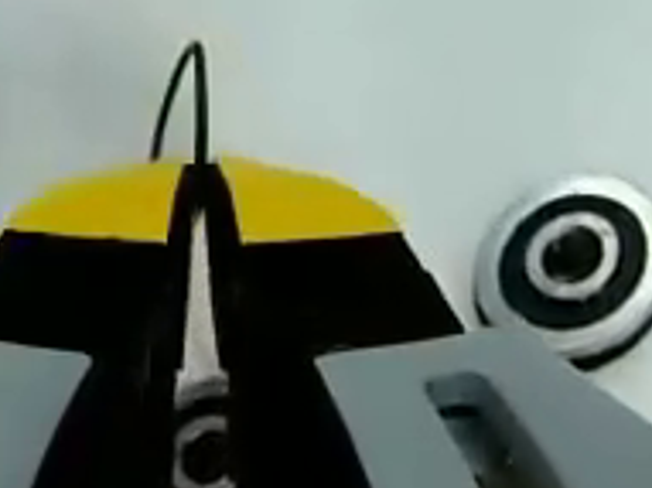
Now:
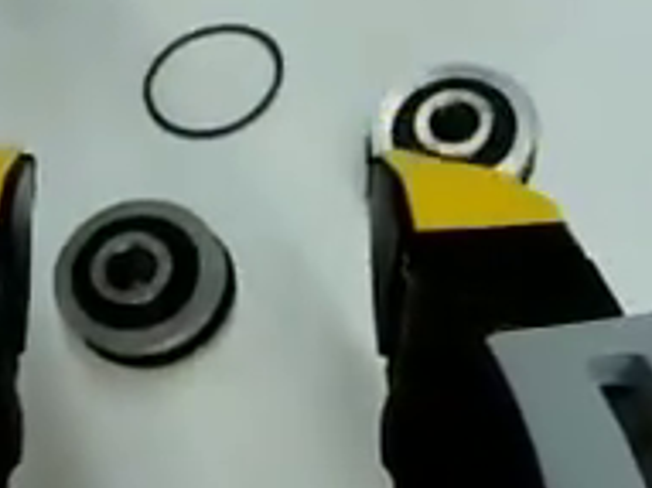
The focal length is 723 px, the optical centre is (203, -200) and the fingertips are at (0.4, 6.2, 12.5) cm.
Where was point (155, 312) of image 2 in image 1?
out of view
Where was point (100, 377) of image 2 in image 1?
out of view
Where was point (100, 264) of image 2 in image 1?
[178, 455]
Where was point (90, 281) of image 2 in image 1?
[173, 478]
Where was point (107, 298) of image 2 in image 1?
out of view
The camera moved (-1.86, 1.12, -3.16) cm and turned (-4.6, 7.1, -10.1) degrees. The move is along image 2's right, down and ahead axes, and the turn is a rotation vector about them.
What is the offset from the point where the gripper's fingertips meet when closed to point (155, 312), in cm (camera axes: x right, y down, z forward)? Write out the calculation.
In image 1: out of view, so can't triangulate
Depth ≈ 13.1 cm
Right of the camera ≈ -1.1 cm
Down from the camera ≈ 11.3 cm
Offset = (right, down, depth) − fingertips = (-1.1, 11.3, 13.1) − (0.4, 6.2, 12.5) = (-1.5, 5.1, 0.6) cm
Between the fingers? no
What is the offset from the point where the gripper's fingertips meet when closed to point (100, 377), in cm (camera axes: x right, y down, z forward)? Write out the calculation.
In image 1: out of view, so can't triangulate
Depth ≈ 13.3 cm
Right of the camera ≈ -2.5 cm
Down from the camera ≈ 14.0 cm
Offset = (right, down, depth) − fingertips = (-2.5, 14.0, 13.3) − (0.4, 6.2, 12.5) = (-2.9, 7.8, 0.8) cm
Between the fingers? no
